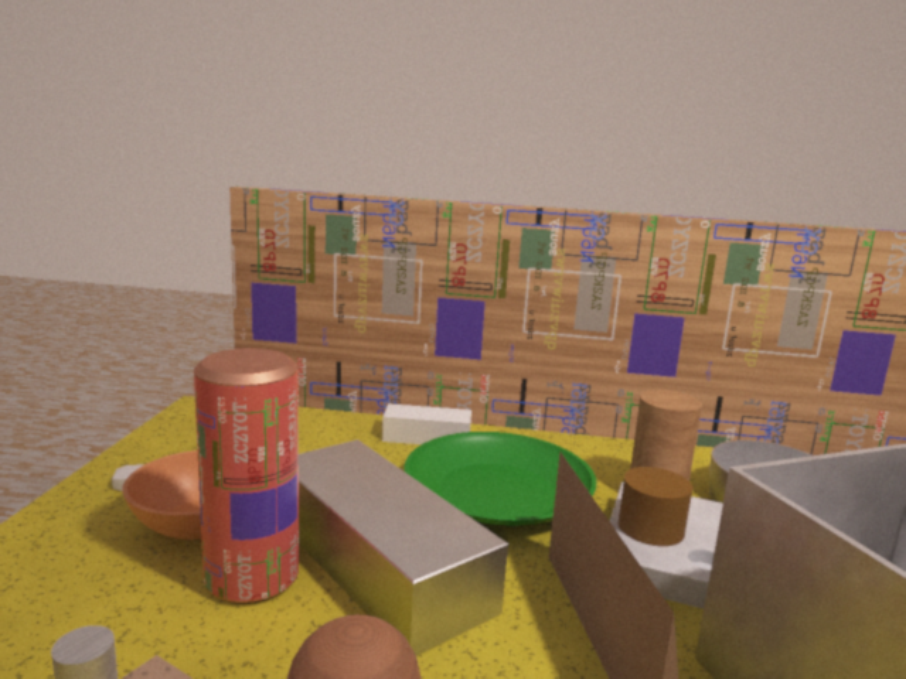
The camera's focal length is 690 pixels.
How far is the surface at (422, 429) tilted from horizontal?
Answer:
90°.
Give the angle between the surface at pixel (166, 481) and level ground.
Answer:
59°.
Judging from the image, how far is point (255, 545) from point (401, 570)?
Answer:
8 centimeters.
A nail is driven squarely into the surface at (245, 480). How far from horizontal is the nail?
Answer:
0°.
